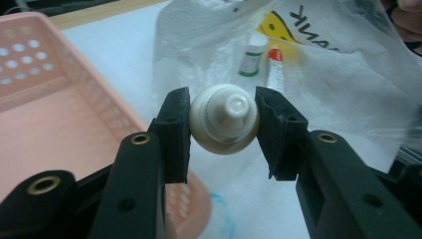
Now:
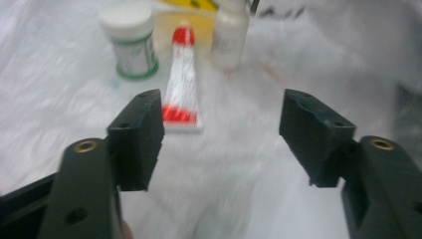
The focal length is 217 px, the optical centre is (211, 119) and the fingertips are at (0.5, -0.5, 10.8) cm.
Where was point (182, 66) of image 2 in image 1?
[276, 72]
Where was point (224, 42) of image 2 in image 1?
[299, 61]
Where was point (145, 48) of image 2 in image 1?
[258, 59]
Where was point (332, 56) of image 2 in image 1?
[374, 79]
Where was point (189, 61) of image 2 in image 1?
[280, 70]
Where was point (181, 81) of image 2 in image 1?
[276, 80]
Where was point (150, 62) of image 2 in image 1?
[256, 67]
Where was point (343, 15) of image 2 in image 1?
[381, 57]
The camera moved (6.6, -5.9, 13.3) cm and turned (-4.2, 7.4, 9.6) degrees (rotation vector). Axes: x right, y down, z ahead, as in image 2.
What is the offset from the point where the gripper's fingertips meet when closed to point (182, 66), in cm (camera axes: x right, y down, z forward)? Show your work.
In image 1: (276, 72)
Lens distortion: small
Corrected for the turn = (276, 72) rotated by (4.2, -7.4, -9.6) degrees = (238, 49)
Parallax in x = 238 − 182 = 56 px
Pixels from centre = 238 − 211 = 27 px
Depth = (focal length × move right − pixels from centre × move ahead) / parallax = (217 × 6.6 − 27 × 13.3) / 56 = (1432.2 − 359.1) / 56 = 1073.1 / 56 = 19.2 cm
Right of the camera = (x − centre x) × depth / focal length = (182 − 211) × 19.2 / 217 = -2.6 cm
Down from the camera = (y − centre y) × depth / focal length = (66 − 119) × 19.2 / 217 = -4.7 cm
Offset = (right, down, depth) − fingertips = (-2.6, -4.7, 19.2) − (0.5, -0.5, 10.8) = (-3.1, -4.2, 8.4) cm
Is that point where the fingertips would close? no
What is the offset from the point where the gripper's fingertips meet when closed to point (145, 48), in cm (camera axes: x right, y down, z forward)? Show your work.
In image 1: (258, 59)
Lens distortion: small
Corrected for the turn = (258, 59) rotated by (4.2, -7.4, -9.6) degrees = (218, 38)
Parallax in x = 218 − 145 = 73 px
Pixels from centre = 218 − 211 = 7 px
Depth = (focal length × move right − pixels from centre × move ahead) / parallax = (217 × 6.6 − 7 × 13.3) / 73 = (1432.2 − 93.1) / 73 = 1339.1 / 73 = 18.3 cm
Right of the camera = (x − centre x) × depth / focal length = (145 − 211) × 18.3 / 217 = -5.6 cm
Down from the camera = (y − centre y) × depth / focal length = (48 − 119) × 18.3 / 217 = -6.0 cm
Offset = (right, down, depth) − fingertips = (-5.6, -6.0, 18.3) − (0.5, -0.5, 10.8) = (-6.1, -5.5, 7.5) cm
Is that point where the fingertips would close? no
